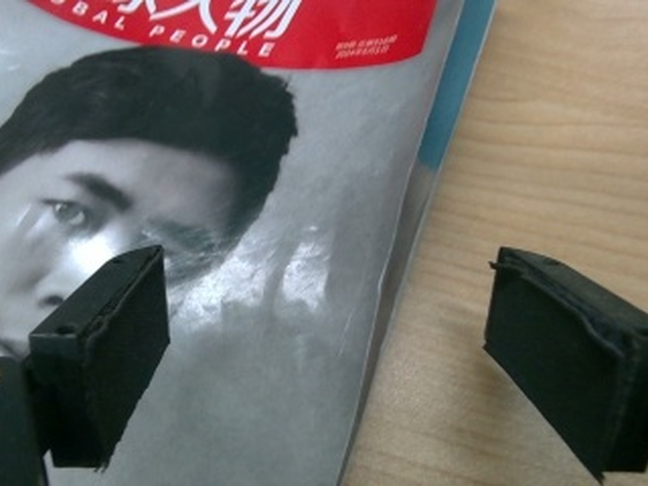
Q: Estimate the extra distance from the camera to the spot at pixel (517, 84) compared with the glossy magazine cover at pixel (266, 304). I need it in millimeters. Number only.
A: 34
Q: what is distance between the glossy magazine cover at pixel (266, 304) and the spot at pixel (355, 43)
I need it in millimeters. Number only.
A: 104
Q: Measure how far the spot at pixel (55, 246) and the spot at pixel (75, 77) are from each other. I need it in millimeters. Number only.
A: 72
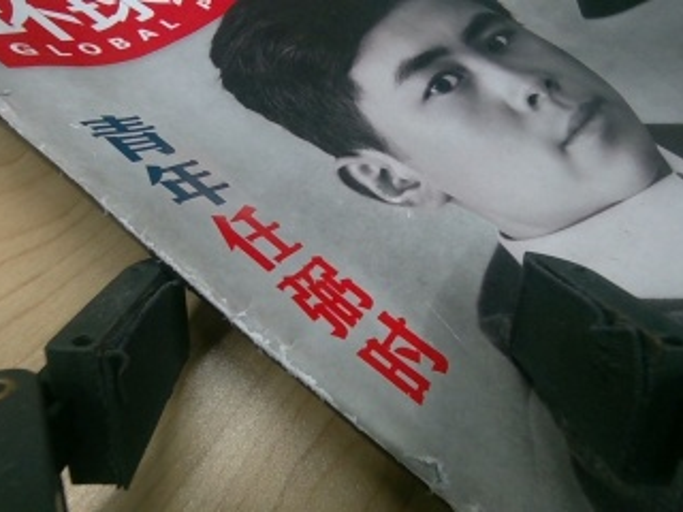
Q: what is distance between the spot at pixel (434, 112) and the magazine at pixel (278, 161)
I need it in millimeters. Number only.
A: 49
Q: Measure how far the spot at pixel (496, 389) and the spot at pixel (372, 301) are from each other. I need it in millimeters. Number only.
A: 28
